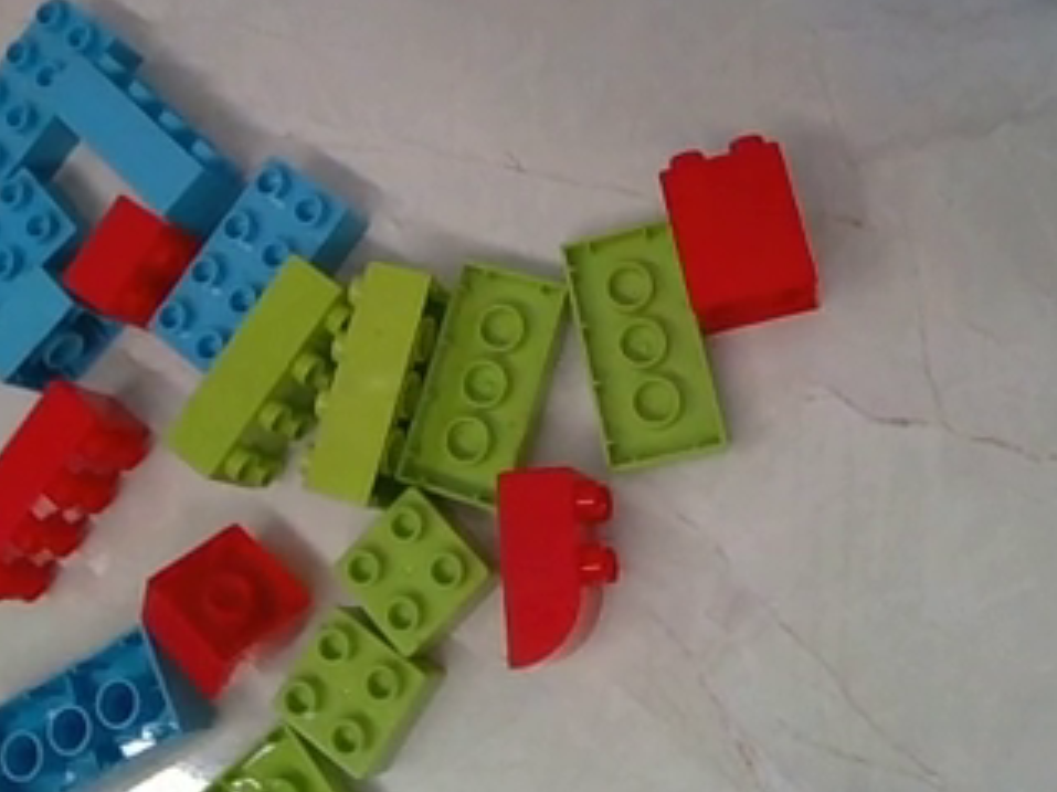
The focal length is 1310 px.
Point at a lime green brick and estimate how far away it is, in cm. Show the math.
Location: (657, 392)
Opposite edges: (614, 232), (670, 457)
Size in the image = √((670 - 614)² + (457 - 232)²) = 232 px
Actual size ≈ 6.3 cm
Depth = focal length × actual size / size in the image = 1310 × 6.3 / 232 = 35.6 cm
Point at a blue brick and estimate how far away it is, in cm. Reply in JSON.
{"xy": [67, 737], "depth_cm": 35.7}
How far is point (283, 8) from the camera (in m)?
0.426
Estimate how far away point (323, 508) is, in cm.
37.3
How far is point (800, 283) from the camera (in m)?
0.321
